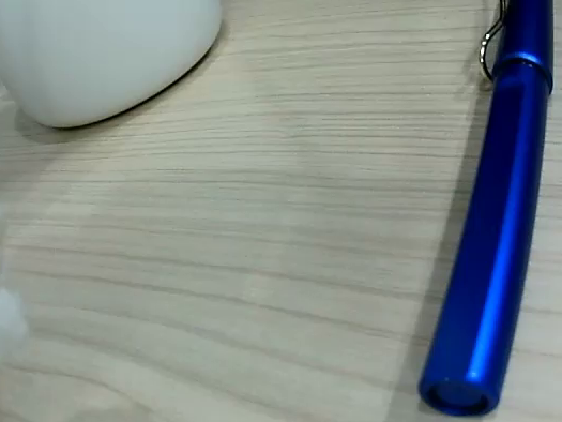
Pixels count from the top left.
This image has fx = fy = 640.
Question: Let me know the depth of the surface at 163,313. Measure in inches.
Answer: Approximately 4.6 inches

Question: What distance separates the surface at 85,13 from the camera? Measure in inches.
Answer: Approximately 6.1 inches

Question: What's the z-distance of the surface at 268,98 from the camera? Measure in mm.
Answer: Approximately 162 millimeters

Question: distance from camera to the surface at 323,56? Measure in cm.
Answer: Approximately 16.9 centimeters

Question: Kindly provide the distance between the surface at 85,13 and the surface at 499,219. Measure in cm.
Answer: Approximately 12.0 centimeters

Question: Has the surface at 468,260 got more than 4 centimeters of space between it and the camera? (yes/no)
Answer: Yes

